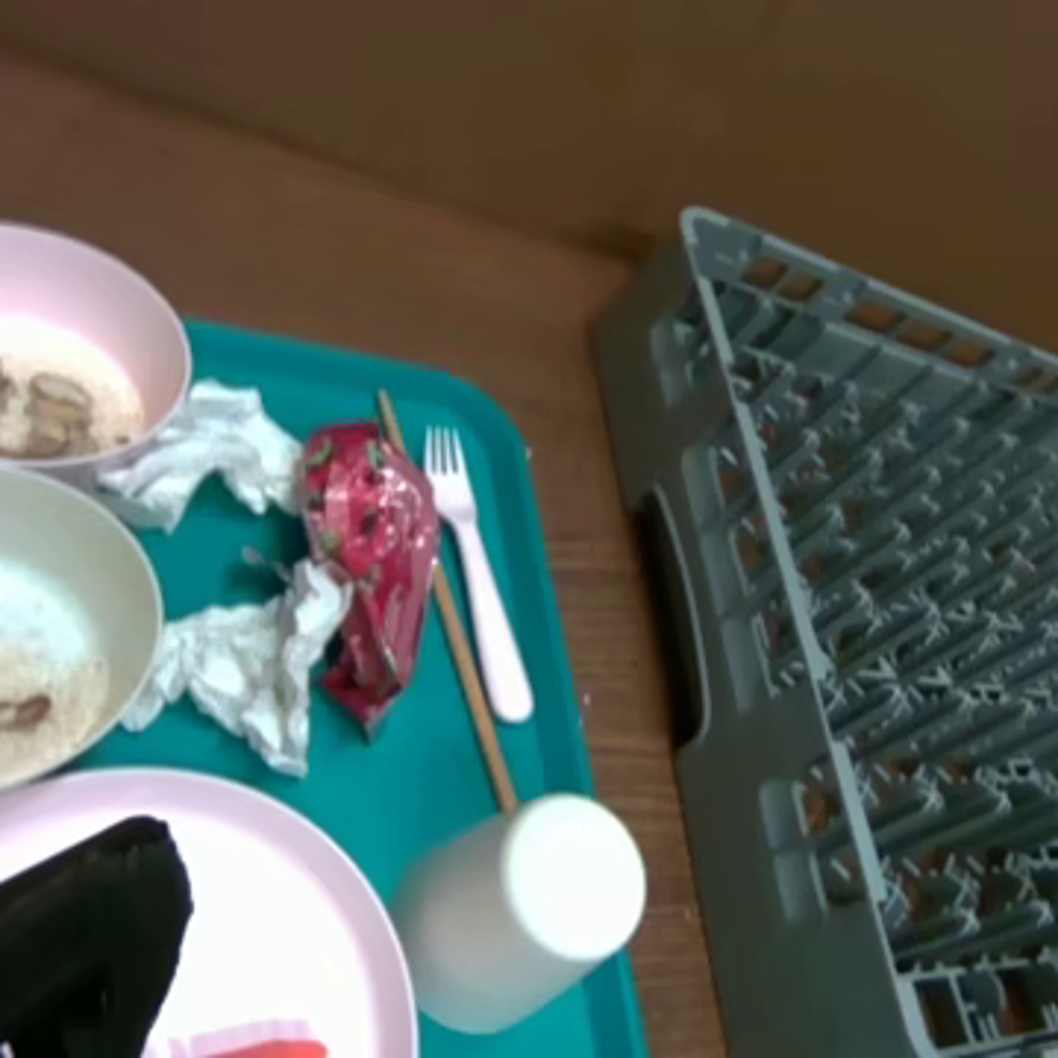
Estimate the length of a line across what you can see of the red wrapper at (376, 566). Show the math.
Real span ≈ 11.8 cm
Edge pixels: (359, 425), (392, 699)
Span in pixels = √((392 − 359)² + (699 − 425)²) = 276 px
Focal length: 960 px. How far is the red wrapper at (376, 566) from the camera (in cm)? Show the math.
Depth = focal length × real span ÷ span in pixels = 960 × 11.8 ÷ 276 = 41.0 cm
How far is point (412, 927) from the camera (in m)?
0.350
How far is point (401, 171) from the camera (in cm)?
60.7
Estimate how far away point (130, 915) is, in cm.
8.6
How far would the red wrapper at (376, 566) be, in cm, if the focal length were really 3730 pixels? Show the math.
Depth = focal length × real span ÷ span in pixels = 3730 × 11.8 ÷ 276 = 159.5 cm
